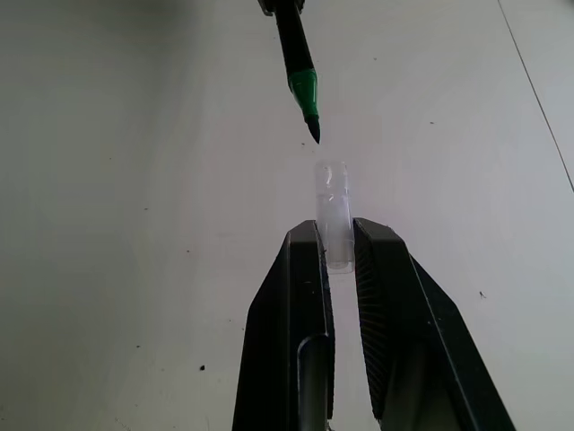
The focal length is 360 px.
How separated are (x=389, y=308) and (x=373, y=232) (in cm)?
2.4

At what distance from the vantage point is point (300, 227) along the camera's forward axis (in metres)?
0.09

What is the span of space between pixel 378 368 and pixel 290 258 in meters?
0.03

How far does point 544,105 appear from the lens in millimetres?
259

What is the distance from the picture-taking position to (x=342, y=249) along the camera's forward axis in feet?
0.31

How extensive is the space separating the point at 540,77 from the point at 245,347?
328 mm

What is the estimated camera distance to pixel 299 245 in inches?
3.05

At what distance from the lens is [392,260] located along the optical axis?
72 mm

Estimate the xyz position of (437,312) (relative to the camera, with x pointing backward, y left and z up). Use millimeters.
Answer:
(-64, -28, -18)

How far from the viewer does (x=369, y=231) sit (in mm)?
84

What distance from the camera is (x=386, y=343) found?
64 millimetres

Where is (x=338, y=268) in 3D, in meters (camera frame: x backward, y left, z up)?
(-0.094, -0.015, -0.014)

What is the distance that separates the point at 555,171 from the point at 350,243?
0.21 meters

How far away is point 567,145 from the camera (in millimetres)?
244

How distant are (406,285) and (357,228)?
2.7 centimetres

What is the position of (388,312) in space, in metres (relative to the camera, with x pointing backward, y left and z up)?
(-0.063, -0.019, -0.017)

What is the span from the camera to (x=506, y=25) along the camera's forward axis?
296mm
